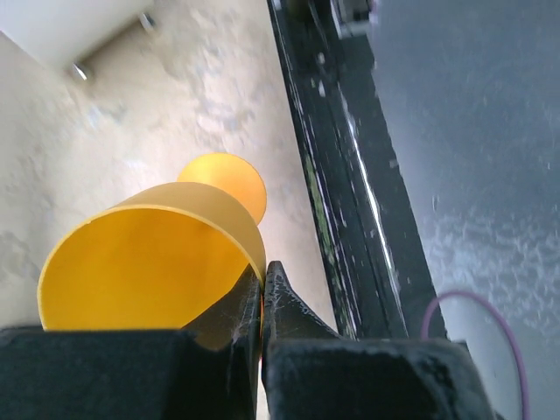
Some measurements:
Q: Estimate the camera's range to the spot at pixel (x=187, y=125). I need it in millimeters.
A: approx. 487 millimeters
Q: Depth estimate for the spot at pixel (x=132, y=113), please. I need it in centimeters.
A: approx. 49.4 centimeters
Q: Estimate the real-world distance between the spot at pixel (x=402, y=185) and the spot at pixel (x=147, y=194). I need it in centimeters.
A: approx. 38.5 centimeters
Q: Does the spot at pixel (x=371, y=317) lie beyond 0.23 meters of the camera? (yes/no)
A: yes
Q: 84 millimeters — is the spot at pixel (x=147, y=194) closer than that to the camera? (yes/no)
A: no
